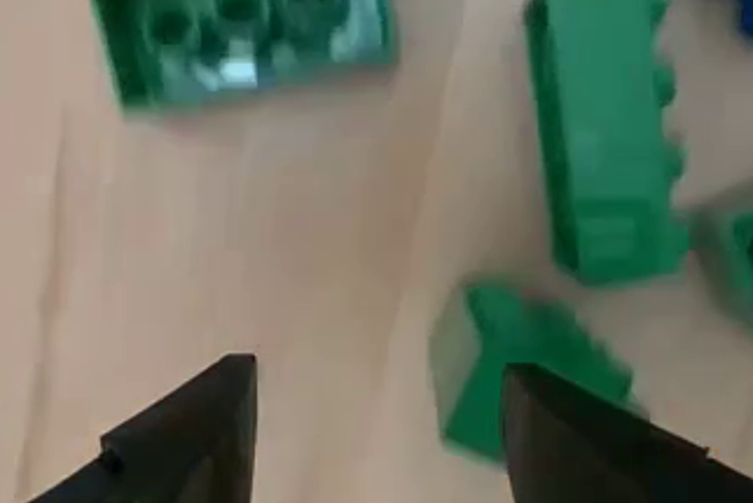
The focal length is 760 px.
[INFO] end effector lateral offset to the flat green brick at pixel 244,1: left by 2.7 cm
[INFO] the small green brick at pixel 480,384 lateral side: right
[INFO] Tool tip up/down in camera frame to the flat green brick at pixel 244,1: up
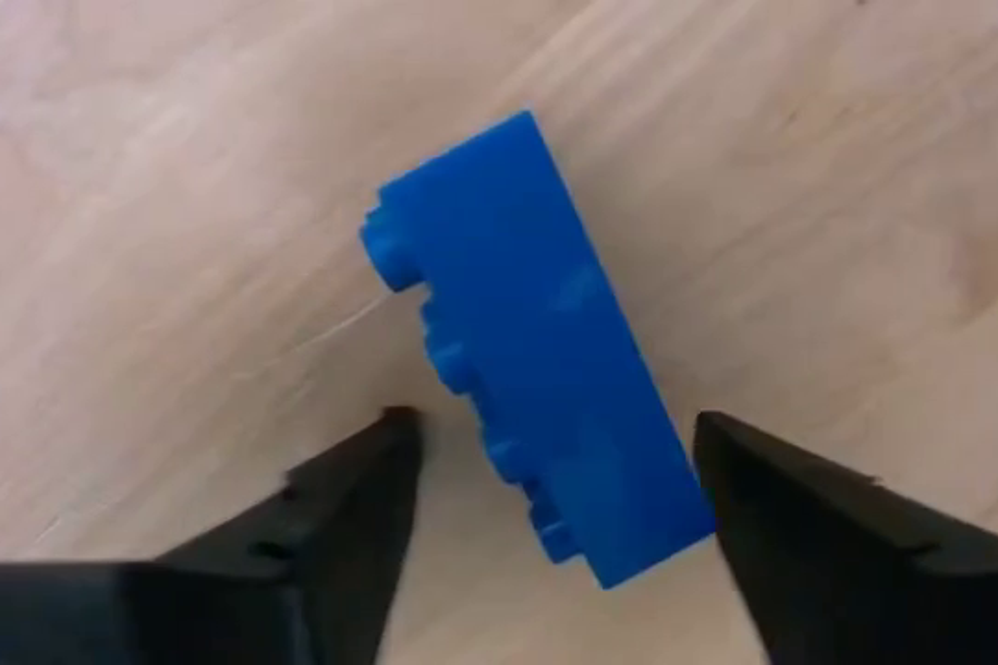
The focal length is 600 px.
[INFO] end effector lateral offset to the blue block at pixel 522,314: left by 0.7 cm
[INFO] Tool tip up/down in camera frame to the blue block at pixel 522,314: up
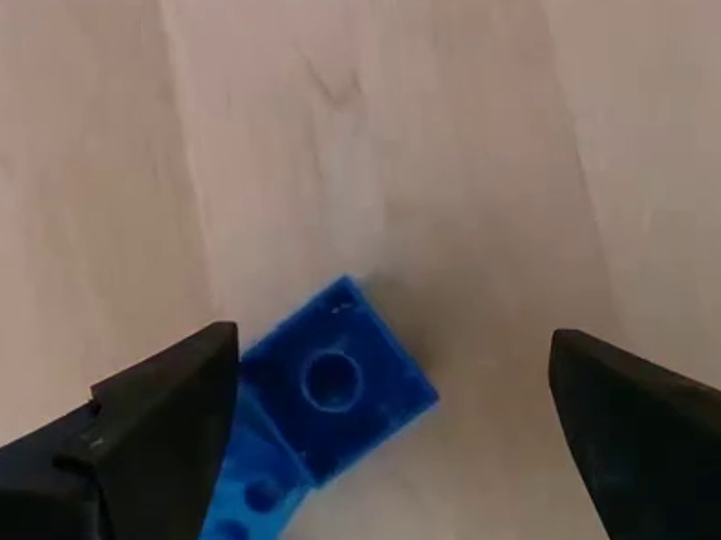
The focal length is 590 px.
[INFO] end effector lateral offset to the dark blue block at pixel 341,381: left by 1.2 cm
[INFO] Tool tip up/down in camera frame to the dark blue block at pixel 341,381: down
